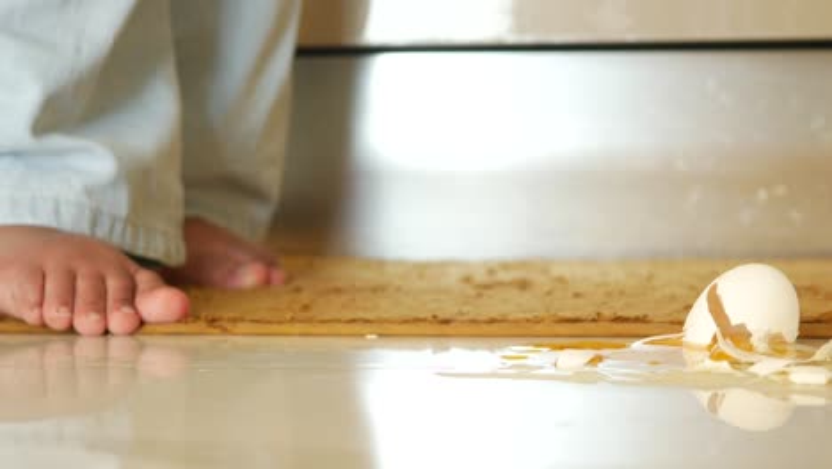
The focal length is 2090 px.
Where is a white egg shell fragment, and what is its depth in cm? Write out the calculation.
Position in the image: (749, 304)
Endpoints: (687, 318), (795, 295)
Size in the image = √((795 - 687)² + (318 - 295)²) = 110 px
True size ≈ 4.4 cm
Distance = focal length × true size / size in the image = 2090 × 4.4 / 110 = 83.6 cm
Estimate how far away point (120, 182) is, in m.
1.004
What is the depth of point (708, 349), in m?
0.843
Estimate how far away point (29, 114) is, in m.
0.981
